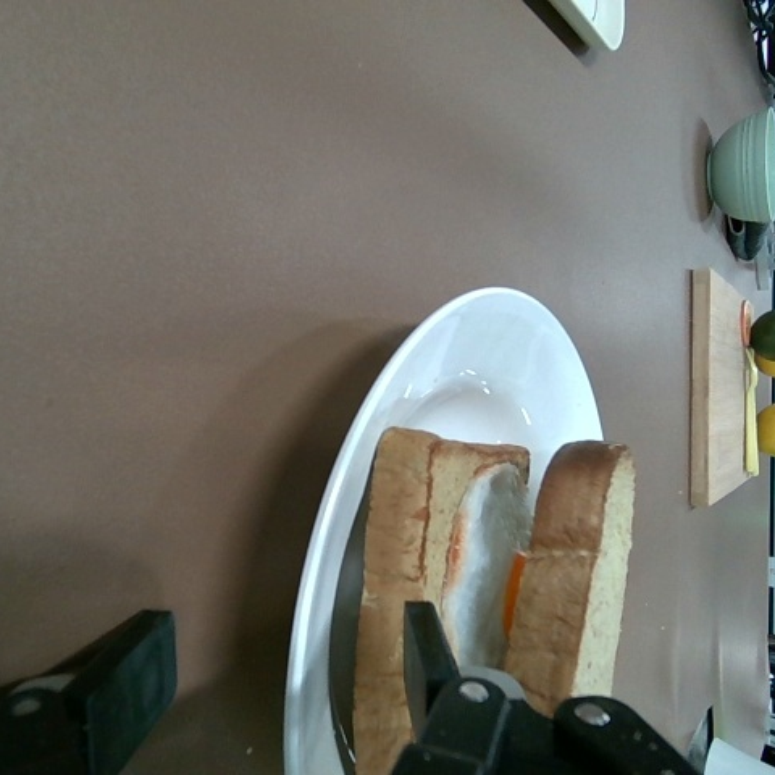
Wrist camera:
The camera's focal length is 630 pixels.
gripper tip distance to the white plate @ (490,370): 12.3 cm.
